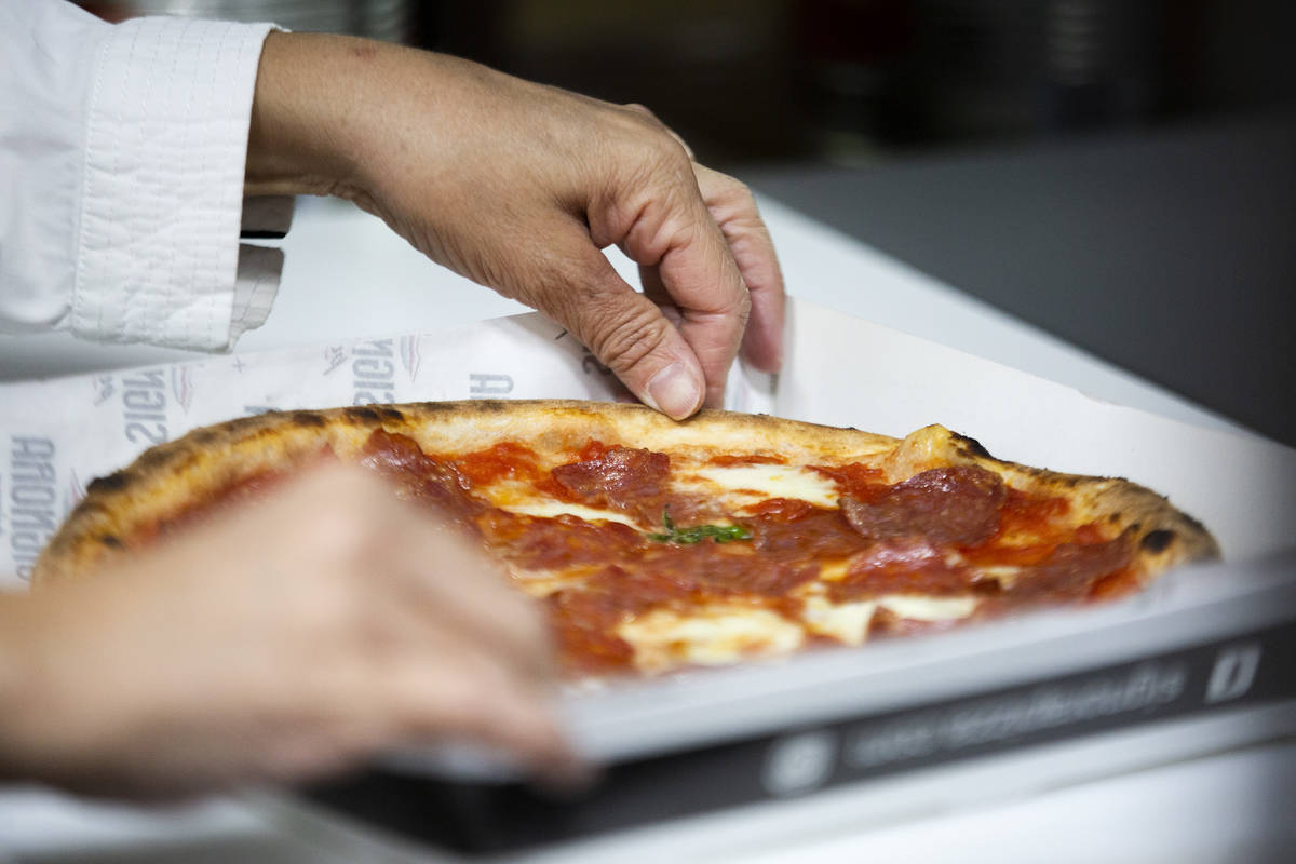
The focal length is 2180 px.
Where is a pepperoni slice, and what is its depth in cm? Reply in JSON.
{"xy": [932, 507], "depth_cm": 59.0}
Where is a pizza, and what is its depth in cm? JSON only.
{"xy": [688, 518], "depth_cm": 60.4}
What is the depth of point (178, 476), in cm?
57.6
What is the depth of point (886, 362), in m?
0.66
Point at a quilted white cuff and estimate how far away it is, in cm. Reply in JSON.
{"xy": [170, 189], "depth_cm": 64.2}
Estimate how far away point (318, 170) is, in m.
0.66
